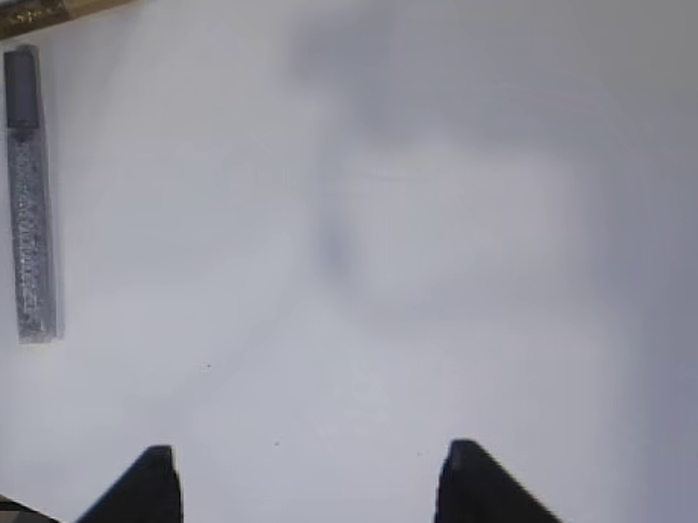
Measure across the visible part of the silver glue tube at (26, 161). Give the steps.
True span ≈ 13.2 cm
Edge pixels: (19, 47), (38, 341)
Span in the image = √((38 - 19)² + (341 - 47)²) = 295 px
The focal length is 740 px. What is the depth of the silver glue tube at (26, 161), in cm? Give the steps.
Depth = focal length · true span / span in the image = 740 · 13.2 / 295 = 33.1 cm
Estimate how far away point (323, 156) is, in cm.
32.1
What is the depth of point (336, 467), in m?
0.339
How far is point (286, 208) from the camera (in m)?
0.327
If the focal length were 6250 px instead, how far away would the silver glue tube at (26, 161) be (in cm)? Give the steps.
Depth = focal length · true span / span in the image = 6250 · 13.2 / 295 = 279.7 cm
